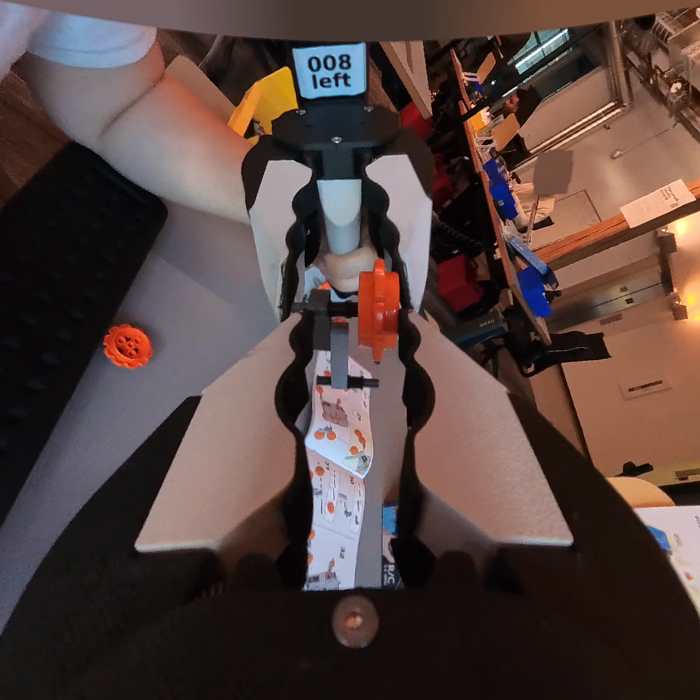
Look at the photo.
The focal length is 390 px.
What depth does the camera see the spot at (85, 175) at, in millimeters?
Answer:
364 millimeters
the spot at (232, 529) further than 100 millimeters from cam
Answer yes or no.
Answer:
No
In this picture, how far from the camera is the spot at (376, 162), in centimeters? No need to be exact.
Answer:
20 centimeters
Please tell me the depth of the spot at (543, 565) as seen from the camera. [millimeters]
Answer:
59 millimeters
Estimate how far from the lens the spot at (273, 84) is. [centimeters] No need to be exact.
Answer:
60 centimeters
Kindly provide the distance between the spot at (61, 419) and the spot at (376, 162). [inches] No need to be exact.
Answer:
11 inches
